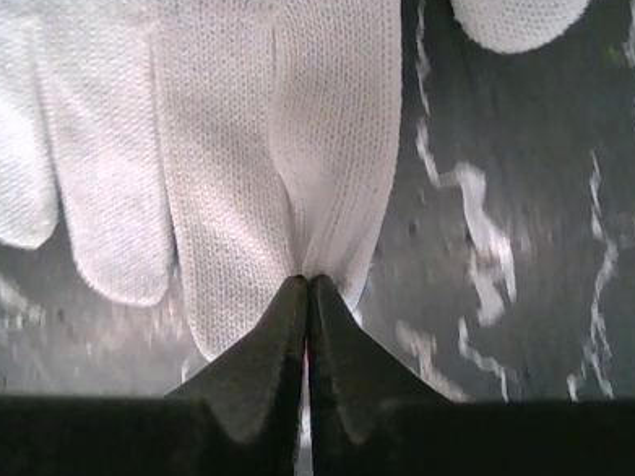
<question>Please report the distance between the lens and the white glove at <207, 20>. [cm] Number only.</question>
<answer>13.7</answer>
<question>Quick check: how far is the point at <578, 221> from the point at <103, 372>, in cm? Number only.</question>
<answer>15.0</answer>
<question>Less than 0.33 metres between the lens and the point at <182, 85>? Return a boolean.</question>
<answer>True</answer>
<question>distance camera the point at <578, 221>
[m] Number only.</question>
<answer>0.170</answer>
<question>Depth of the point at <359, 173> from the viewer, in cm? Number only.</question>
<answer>15.0</answer>
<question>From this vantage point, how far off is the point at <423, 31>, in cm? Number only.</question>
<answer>14.3</answer>
